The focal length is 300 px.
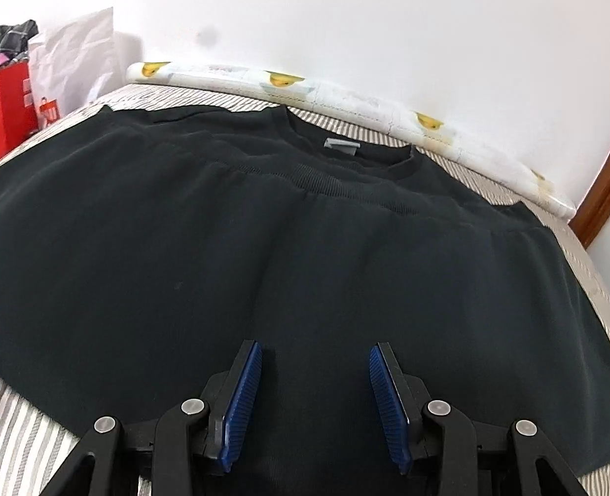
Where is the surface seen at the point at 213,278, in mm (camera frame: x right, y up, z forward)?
(-44, -14, 144)

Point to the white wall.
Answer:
(359, 10)

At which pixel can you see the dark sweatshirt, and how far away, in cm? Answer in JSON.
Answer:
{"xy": [260, 252], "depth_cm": 16.1}

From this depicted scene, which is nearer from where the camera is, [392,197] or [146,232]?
[146,232]

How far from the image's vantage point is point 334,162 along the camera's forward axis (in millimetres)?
299

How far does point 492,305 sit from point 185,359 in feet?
0.58

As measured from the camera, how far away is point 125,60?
1.481 feet

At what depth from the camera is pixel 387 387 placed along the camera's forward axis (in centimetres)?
9.0

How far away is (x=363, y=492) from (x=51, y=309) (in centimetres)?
16.5

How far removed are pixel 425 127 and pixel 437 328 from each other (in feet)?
1.34

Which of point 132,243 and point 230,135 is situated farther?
point 230,135

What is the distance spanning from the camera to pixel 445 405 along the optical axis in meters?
0.07

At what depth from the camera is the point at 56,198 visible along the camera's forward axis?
0.507 ft

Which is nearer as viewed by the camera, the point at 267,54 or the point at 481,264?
the point at 481,264

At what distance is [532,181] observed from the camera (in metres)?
0.45

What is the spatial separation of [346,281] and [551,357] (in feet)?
0.48

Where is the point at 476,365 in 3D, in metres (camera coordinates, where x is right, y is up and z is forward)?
(0.089, -0.060, 0.132)

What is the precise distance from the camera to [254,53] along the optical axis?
457 mm

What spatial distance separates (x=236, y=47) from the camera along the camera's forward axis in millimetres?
453
